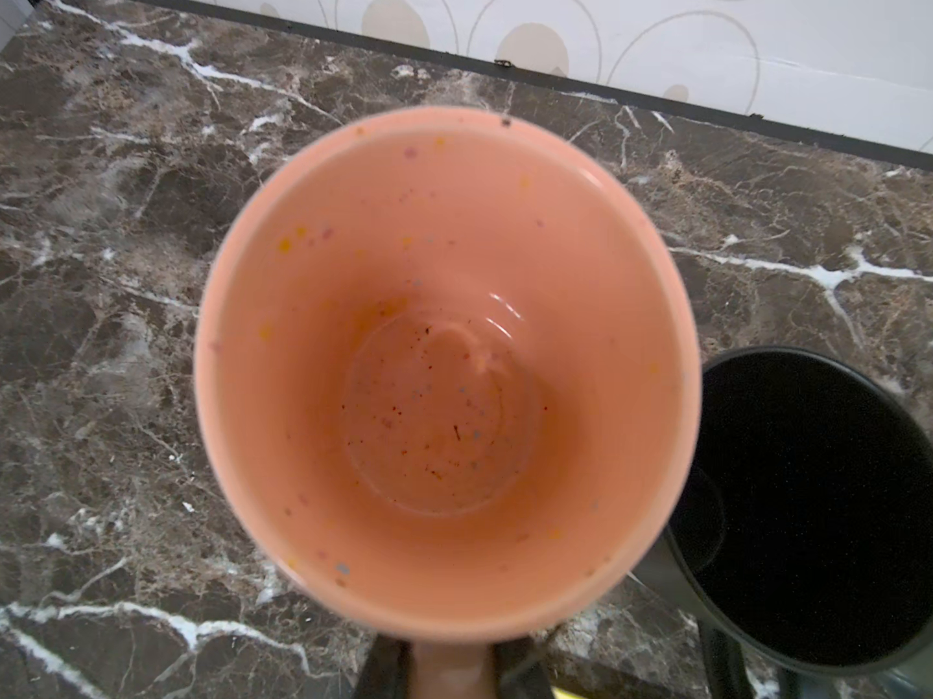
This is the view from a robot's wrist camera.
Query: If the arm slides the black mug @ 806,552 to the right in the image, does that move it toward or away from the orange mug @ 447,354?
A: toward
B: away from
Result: B
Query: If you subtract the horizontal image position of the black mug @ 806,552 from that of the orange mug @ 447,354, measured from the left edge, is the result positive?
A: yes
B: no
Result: B
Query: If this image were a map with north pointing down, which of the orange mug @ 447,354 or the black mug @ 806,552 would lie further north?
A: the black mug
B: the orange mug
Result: A
